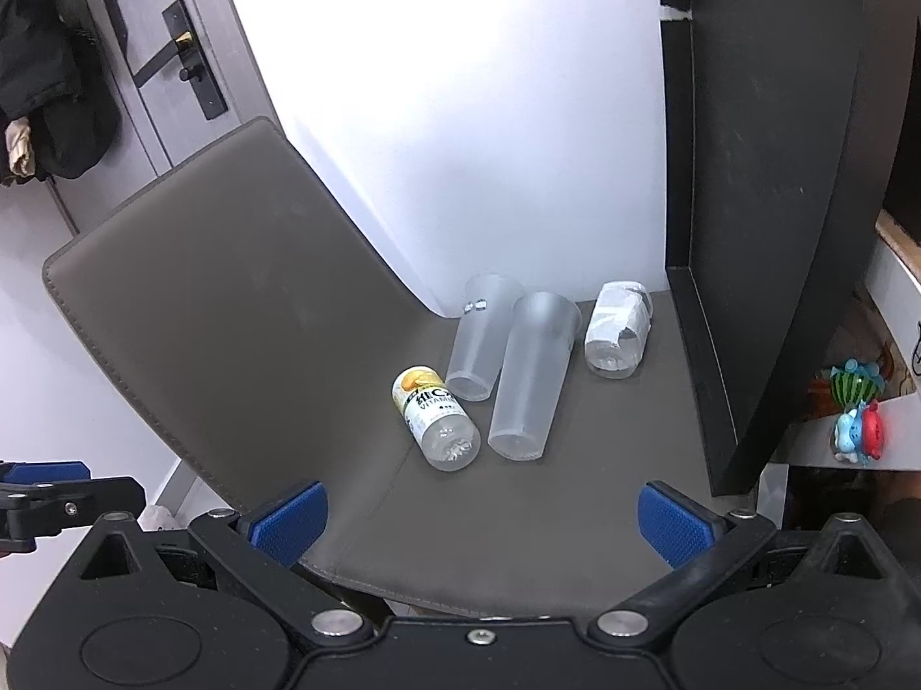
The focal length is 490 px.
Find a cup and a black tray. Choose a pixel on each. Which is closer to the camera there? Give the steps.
Cup: pixel (545, 326), depth: about 52.1 cm
Black tray: pixel (787, 67), depth: about 20.4 cm
Depths: 20.4 < 52.1
Closer to the camera: black tray
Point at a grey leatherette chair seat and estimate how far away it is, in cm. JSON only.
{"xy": [230, 300], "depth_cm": 44.2}
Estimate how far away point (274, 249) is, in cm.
49.8
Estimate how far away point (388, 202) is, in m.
0.614
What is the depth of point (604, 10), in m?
0.387
